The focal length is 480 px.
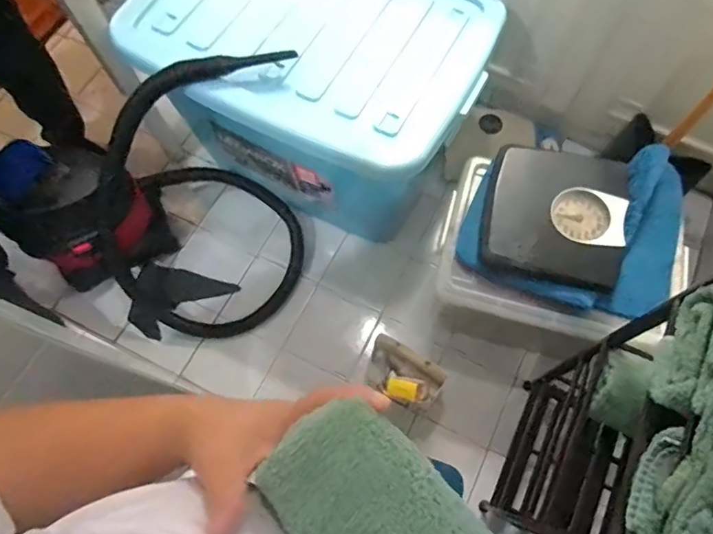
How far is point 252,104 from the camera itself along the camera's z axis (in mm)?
1052

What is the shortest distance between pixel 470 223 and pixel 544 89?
1.935ft

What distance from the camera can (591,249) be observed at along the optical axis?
1000 mm

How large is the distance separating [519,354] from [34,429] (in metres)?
1.159

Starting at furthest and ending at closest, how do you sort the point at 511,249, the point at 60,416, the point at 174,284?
the point at 174,284
the point at 511,249
the point at 60,416

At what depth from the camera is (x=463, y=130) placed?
59.21 inches

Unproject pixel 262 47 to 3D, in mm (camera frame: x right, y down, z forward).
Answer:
(-202, -483, 1094)

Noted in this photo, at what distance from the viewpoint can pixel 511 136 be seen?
4.870 feet

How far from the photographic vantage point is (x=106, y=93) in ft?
5.669

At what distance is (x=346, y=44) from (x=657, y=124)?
0.859 meters

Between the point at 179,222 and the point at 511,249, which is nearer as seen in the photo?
the point at 511,249

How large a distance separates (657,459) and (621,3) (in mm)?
1039

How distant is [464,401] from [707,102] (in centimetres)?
90.5

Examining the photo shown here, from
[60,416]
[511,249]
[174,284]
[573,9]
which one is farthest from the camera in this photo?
[174,284]

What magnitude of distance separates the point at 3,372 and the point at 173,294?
916 millimetres

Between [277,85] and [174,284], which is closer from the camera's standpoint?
[277,85]

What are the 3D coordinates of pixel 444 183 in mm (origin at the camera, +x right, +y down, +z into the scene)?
(276, -254, 1469)

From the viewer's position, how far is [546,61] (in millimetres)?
1295

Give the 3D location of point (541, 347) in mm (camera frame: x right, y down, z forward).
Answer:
(495, 216, 1241)

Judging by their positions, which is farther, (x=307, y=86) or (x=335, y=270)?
(x=335, y=270)

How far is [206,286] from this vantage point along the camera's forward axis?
1.382m

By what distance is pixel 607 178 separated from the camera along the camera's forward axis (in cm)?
103.4

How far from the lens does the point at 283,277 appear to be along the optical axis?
1369 millimetres
